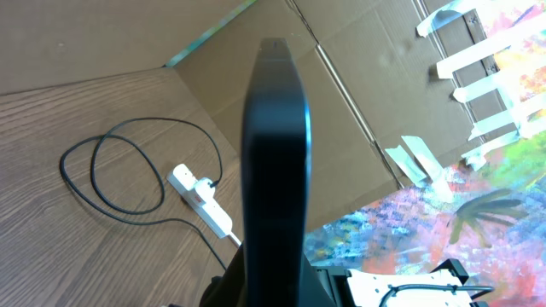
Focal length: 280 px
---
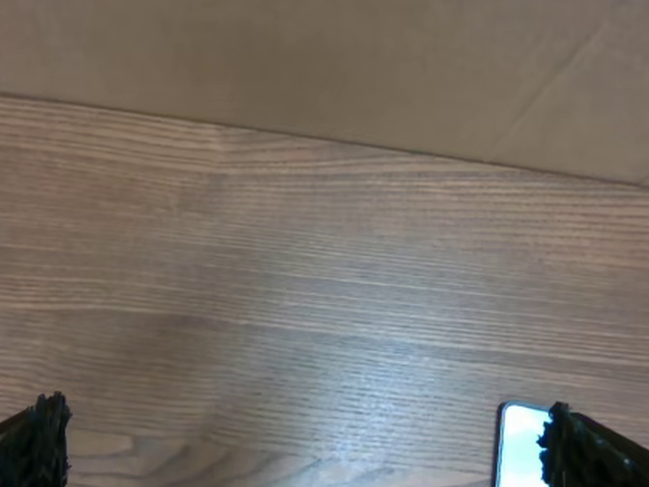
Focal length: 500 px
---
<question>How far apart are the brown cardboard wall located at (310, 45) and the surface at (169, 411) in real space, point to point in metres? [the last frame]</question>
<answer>0.273 m</answer>
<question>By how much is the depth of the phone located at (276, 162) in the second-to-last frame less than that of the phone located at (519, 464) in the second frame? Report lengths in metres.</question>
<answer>0.318 m</answer>
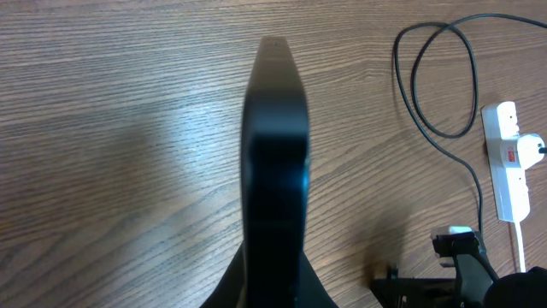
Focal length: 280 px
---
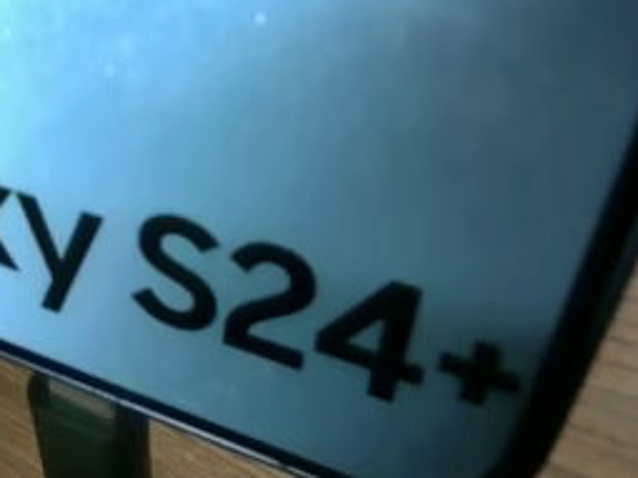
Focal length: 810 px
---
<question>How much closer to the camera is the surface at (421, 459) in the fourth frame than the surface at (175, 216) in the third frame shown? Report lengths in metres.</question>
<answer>0.200 m</answer>
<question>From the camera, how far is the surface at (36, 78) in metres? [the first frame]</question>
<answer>0.447 m</answer>
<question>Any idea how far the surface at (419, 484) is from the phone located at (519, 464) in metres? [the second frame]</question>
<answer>0.076 m</answer>
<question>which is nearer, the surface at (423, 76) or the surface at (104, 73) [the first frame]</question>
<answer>the surface at (104, 73)</answer>
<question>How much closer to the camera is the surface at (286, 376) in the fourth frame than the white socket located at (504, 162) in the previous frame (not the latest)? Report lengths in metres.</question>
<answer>0.385 m</answer>
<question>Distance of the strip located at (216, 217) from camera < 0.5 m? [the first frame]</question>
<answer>no</answer>
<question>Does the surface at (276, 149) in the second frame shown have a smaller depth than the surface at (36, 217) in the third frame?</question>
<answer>no</answer>
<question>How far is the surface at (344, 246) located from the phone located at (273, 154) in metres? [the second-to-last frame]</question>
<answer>0.329 m</answer>
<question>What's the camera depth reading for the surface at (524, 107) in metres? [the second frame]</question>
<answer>0.376 m</answer>
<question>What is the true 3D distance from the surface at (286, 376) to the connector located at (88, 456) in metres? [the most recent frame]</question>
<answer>0.030 m</answer>
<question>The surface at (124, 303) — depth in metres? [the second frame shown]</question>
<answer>0.378 m</answer>
